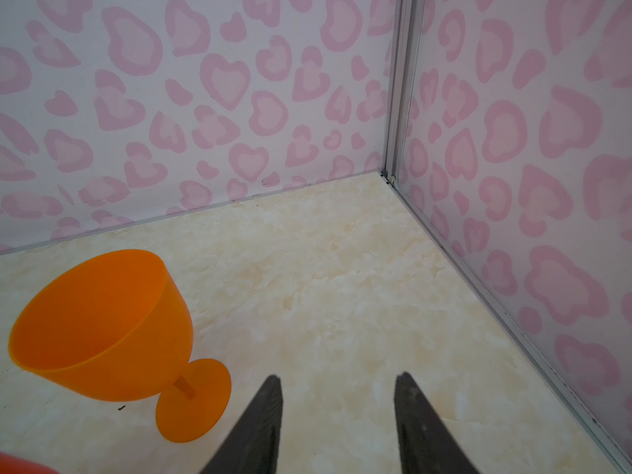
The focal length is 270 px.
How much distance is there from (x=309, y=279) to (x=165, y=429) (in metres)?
0.213

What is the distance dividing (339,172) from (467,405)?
17.66 inches

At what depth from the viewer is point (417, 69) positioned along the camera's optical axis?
0.452m

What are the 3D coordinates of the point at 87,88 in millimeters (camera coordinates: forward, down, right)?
(403, -198, -322)

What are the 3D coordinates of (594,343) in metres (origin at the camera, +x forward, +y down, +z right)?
(0.262, 0.107, 0.299)

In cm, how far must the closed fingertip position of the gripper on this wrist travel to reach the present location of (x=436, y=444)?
4.0

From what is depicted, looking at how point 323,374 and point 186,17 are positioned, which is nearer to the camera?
point 323,374

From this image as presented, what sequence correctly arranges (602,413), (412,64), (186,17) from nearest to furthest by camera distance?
(602,413) < (186,17) < (412,64)

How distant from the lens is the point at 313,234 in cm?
44.4

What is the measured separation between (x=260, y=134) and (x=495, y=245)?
0.426 metres

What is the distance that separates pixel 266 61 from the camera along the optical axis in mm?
429

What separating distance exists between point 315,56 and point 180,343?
434 millimetres

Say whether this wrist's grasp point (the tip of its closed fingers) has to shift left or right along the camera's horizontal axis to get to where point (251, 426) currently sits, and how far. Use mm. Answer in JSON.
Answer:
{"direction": "left", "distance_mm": 23}

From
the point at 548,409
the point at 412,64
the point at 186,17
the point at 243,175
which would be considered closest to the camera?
the point at 548,409

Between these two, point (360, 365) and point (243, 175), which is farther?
point (243, 175)

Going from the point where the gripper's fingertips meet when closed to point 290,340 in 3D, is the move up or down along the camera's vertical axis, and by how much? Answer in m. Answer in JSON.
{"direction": "down", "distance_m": 0.066}

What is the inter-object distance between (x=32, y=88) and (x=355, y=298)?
512mm

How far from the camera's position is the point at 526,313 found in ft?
1.103

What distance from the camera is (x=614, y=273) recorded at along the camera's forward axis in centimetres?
23.4

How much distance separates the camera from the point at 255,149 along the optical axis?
510 millimetres

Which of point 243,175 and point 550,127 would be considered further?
point 243,175

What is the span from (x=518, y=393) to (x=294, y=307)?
0.261 metres

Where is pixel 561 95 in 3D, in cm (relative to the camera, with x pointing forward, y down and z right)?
(24.9, -13.4, 24.7)

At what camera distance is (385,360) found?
29.3 centimetres

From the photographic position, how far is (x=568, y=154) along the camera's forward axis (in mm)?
254

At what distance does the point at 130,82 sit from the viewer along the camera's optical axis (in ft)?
1.344

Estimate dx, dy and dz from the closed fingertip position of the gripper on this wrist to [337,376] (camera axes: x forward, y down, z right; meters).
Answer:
(0.193, 0.091, 0.018)
